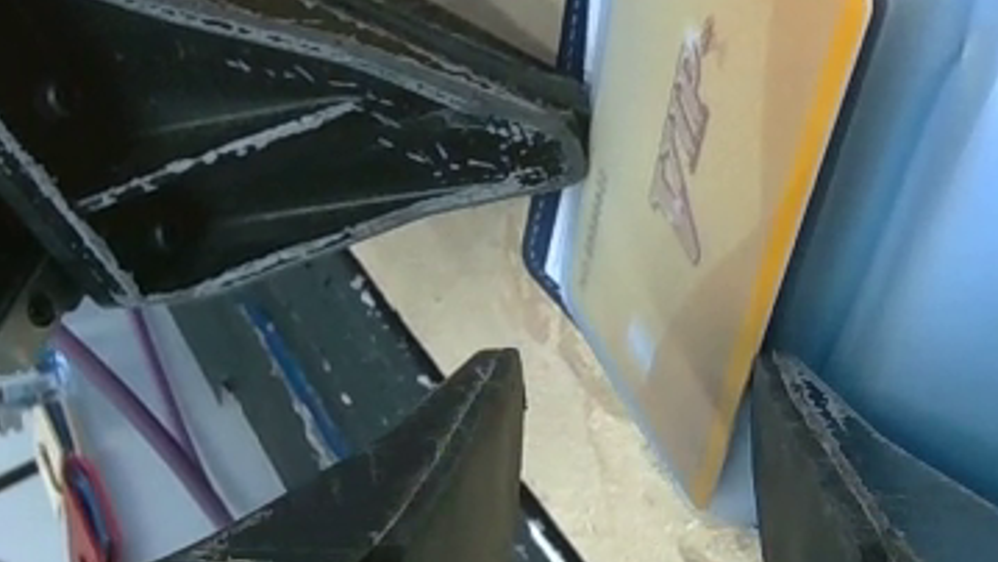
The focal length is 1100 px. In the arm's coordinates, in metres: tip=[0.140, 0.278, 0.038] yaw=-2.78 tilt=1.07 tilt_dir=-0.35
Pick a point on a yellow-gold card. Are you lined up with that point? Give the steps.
Yellow-gold card: pixel (738, 23)
Where the gripper would land if it went straight down: (701, 354)
Offset right in the picture ≈ 0.008 m
Offset up in the picture ≈ 0.047 m
Picture right, in the arm's axes = (cos(yaw), sin(yaw)) = (cos(-2.78), sin(-2.78)) = (-0.935, -0.354)
Picture up, in the arm's axes = (-sin(yaw), cos(yaw)) = (0.354, -0.935)
Move = offset right * picture right + offset up * picture up = 0.008 * (-0.935, -0.354) + 0.047 * (0.354, -0.935) = (0.009, -0.047) m
Target = tip + move = (0.140, 0.278) + (0.009, -0.047) = (0.149, 0.231) m
Length of the move = sqrt(0.009^2 + (-0.047)^2) = 0.048 m
Lined up (within 0.02 m)? 0.048 >= 0.02, so no
